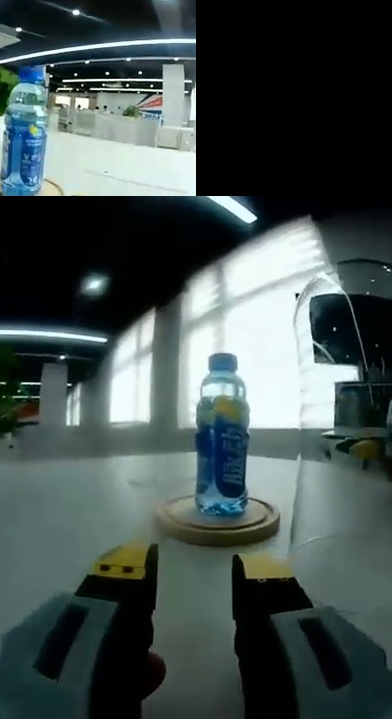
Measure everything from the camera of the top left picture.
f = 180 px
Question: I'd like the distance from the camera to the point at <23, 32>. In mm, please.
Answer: About 3684 mm.

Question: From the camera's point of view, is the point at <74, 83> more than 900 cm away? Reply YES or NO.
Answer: NO.

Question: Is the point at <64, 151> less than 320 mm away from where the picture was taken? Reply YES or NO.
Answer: NO.

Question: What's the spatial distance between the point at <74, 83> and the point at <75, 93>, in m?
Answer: Roughly 0.283 m in a straight line.

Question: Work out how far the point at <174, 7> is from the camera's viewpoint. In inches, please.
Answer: The point at <174, 7> sits about 114.8 in away.

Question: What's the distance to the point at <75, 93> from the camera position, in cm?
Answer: Roughly 502.7 cm from the viewpoint.

